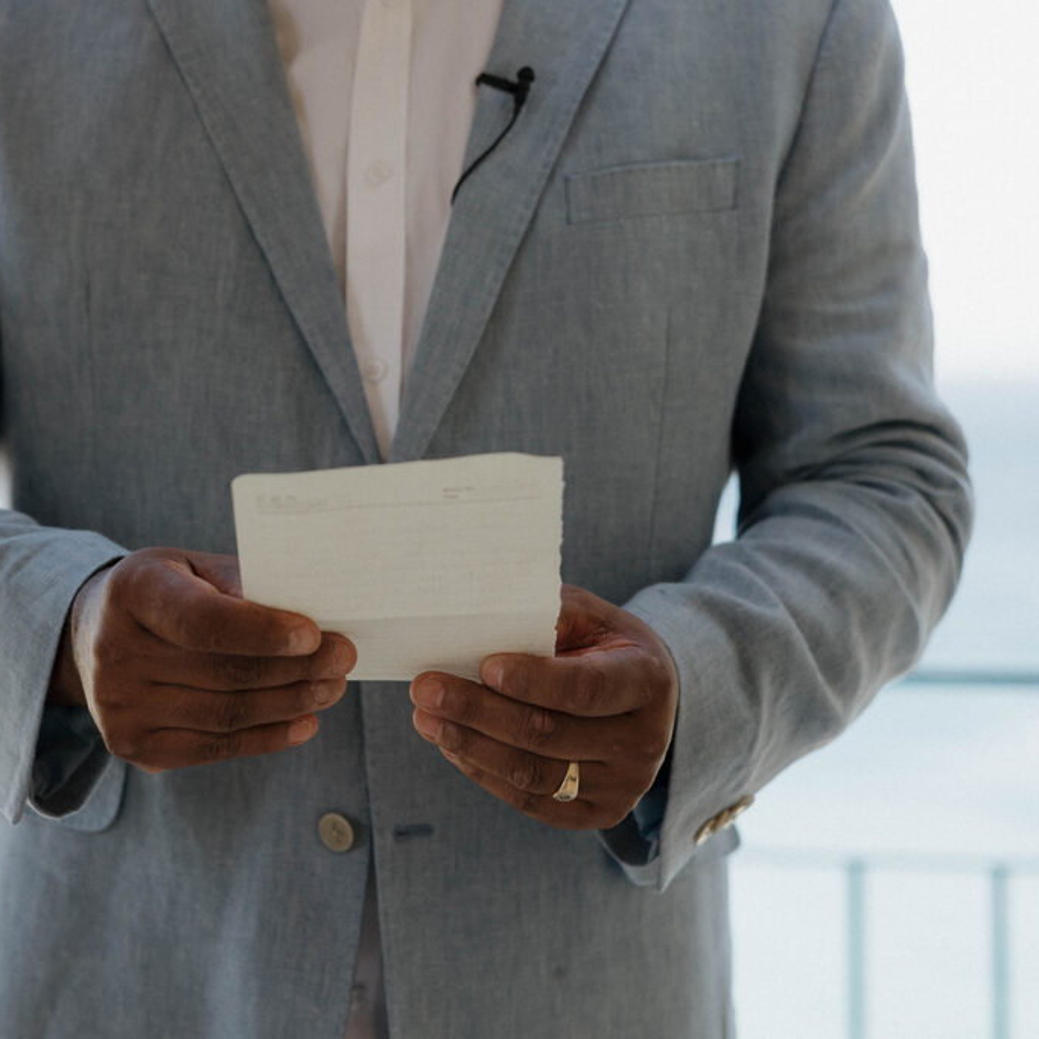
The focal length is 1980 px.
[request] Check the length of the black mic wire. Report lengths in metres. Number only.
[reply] 0.08
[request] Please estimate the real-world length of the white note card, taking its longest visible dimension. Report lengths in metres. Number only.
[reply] 0.13
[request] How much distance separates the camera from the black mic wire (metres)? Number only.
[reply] 1.04
